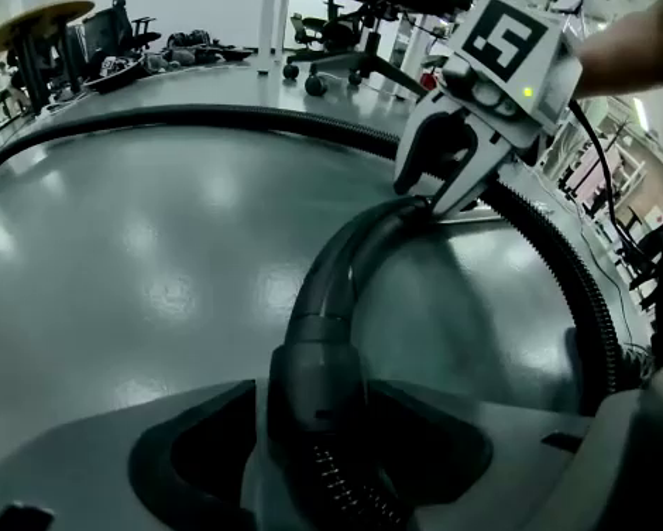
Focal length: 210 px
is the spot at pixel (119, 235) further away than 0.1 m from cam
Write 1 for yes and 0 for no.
1
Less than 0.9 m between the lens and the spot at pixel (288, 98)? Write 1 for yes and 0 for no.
1
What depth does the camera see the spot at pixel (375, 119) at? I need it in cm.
The spot at pixel (375, 119) sits about 53.9 cm away.
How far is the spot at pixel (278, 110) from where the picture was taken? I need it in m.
It's about 0.308 m away.
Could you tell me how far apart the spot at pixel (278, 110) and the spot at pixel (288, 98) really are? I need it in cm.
31.1 cm
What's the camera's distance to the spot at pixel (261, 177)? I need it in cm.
Roughly 24.2 cm.
